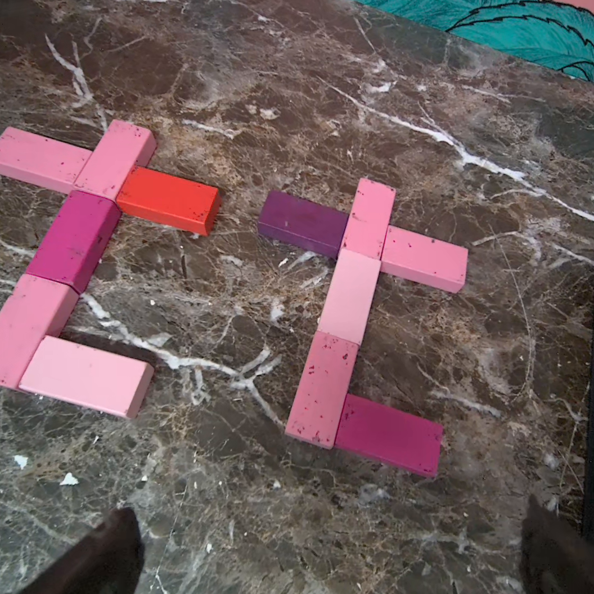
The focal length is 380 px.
can u tell if the light pink block near (80, 374) is left or right of gripper
Answer: left
Let me know the depth of the magenta block near (80, 232). Give it in millimetres.
Answer: approximately 240 millimeters
Aligning with the magenta block near (80, 232). Lateral correction? Vertical correction? Give it in millimetres.
Answer: left 159 millimeters; up 22 millimeters
Distance from the jaw tips to the light pink block near (80, 374) along the approach axis? Give it in millimetres.
Answer: approximately 109 millimeters
